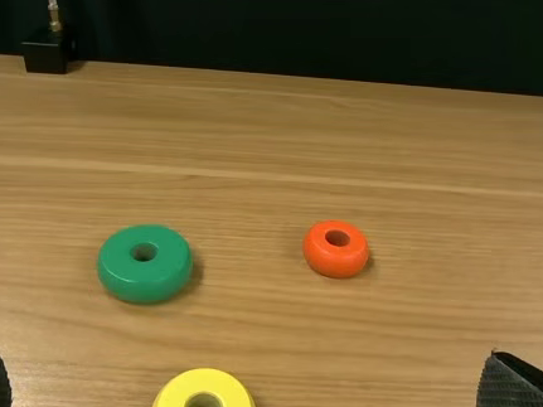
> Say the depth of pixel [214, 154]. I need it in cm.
Maybe 44.1 centimetres.
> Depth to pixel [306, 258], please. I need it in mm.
It's roughly 335 millimetres from the lens.
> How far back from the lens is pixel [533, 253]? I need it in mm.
The depth is 376 millimetres.
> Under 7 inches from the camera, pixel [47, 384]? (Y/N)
N.
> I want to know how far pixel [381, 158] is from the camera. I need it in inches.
18.4 inches from the camera.
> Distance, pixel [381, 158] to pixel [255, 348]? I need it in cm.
Roughly 25.5 centimetres in a straight line.
